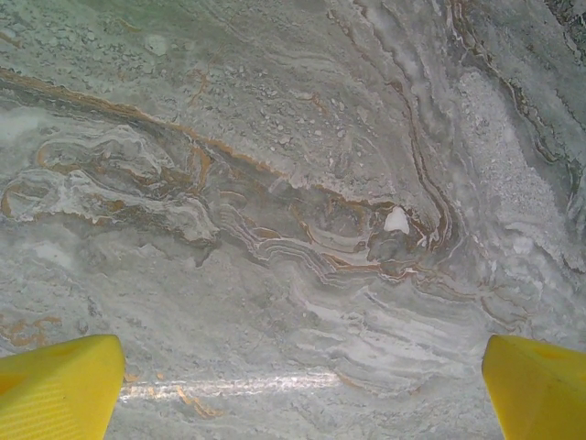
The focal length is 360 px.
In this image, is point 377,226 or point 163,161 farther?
point 377,226

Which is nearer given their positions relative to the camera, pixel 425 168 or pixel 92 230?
pixel 92 230

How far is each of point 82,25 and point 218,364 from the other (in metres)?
0.188

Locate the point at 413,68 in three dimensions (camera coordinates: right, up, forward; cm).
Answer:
(7.9, 10.4, 24.5)

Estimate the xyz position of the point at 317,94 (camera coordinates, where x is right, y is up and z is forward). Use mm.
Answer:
(12, 76, 218)

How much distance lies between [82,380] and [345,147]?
0.615ft

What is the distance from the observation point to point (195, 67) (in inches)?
7.48

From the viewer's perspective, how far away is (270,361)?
0.712ft

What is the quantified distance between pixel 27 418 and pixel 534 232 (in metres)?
0.348

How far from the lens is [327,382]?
233mm

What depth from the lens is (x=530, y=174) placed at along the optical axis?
29.8cm

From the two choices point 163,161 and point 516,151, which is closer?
point 163,161

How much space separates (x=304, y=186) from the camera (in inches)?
8.61

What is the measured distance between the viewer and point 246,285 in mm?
208

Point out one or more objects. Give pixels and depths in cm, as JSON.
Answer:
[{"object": "marbled counter", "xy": [293, 183], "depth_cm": 21.6}]

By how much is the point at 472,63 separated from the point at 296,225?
18.3 cm

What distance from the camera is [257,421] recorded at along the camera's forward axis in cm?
21.6

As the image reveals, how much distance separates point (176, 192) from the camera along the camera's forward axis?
0.190 meters
